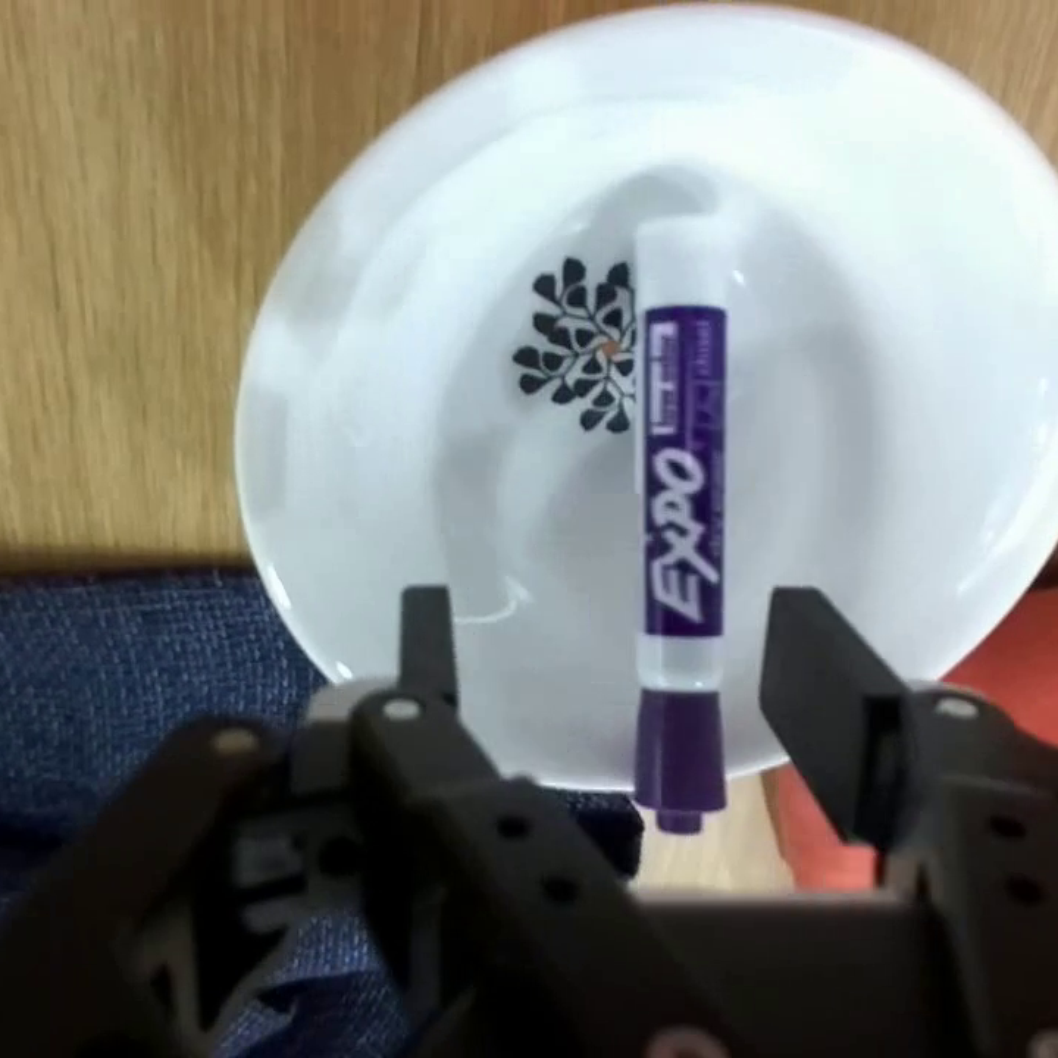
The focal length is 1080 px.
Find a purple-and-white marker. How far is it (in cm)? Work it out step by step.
Pixel: (679, 262)
Edges: (683, 218), (683, 832)
Apparent size = 832 − 218 = 614 px
Physical size ≈ 11.1 cm
Depth = focal length × physical size ÷ apparent size = 1080 × 11.1 ÷ 614 = 19.5 cm
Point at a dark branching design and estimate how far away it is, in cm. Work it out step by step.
Pixel: (575, 369)
Edges: (573, 404), (576, 260)
Apparent size = √((576 − 573)² + (404 − 260)²) = 144 px
Physical size ≈ 3.1 cm
Depth = focal length × physical size ÷ apparent size = 1080 × 3.1 ÷ 144 = 23.2 cm
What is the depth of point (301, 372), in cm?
18.2
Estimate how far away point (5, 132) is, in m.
0.216
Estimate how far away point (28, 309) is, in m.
0.234
